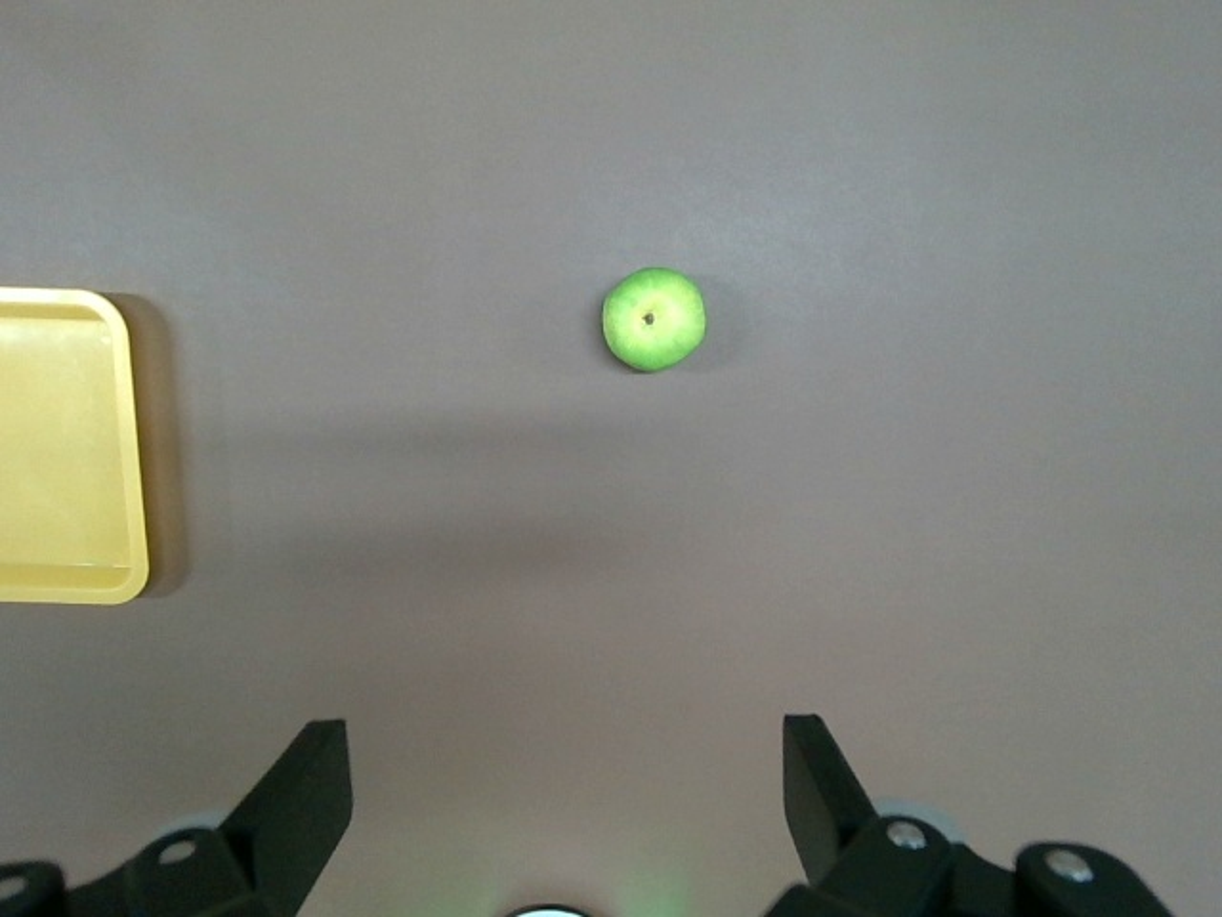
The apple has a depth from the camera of 535 mm.
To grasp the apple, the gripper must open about 75 mm.
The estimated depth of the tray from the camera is 643 mm.
